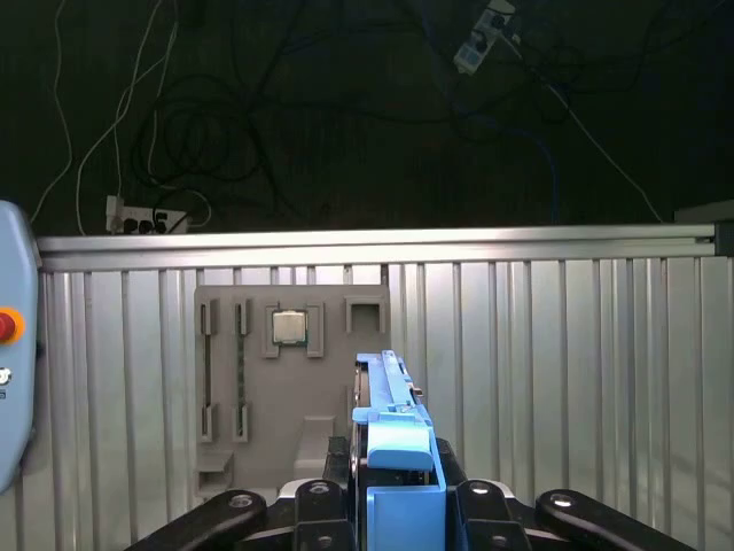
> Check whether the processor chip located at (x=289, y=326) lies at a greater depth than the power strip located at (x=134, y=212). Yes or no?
No
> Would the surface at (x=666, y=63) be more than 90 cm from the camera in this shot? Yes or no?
Yes
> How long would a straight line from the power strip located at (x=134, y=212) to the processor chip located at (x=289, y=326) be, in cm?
103.0 cm
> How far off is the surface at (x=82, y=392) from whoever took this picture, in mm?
483 mm
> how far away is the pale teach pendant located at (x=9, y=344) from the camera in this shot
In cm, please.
44.4 cm
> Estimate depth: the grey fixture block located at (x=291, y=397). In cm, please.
48.2 cm
